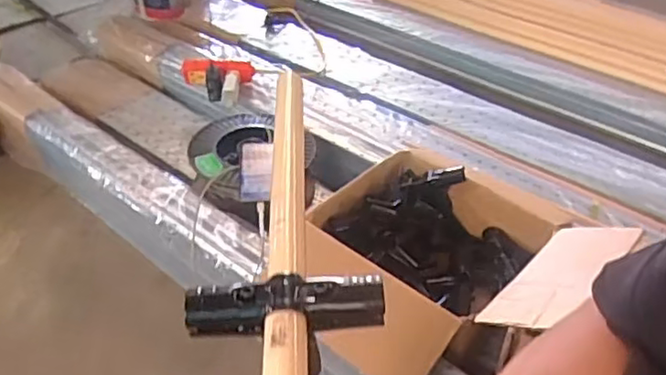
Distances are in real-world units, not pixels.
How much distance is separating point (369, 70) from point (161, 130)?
547 mm

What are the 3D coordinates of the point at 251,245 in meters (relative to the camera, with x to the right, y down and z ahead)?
(-0.137, 0.098, 1.091)

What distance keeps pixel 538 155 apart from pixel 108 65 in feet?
3.453

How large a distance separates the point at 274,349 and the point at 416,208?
2.381 ft

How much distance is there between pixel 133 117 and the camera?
57.16 inches

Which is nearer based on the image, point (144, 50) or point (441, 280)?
point (441, 280)

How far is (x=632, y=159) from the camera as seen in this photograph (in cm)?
141.3

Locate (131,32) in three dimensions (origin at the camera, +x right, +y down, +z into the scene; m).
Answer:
(-0.493, -0.379, 1.587)

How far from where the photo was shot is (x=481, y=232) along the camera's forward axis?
1131 mm

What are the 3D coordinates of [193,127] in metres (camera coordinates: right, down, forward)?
(-0.315, -0.135, 1.466)

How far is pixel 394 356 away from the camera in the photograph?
875 millimetres

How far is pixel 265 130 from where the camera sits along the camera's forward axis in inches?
51.39

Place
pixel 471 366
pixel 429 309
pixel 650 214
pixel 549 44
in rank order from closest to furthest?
pixel 429 309 → pixel 471 366 → pixel 650 214 → pixel 549 44

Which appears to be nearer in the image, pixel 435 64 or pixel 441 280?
pixel 441 280

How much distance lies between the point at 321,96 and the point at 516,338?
2.811 ft

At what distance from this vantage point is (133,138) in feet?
4.660

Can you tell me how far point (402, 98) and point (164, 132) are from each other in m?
0.570

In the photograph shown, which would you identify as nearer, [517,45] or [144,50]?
[144,50]

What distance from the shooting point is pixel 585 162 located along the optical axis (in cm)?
139.7

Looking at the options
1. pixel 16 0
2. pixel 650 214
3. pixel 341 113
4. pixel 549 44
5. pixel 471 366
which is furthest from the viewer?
pixel 16 0

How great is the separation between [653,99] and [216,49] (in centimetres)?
111.4

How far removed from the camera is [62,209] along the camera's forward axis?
1.335 metres

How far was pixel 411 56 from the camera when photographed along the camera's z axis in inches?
72.35
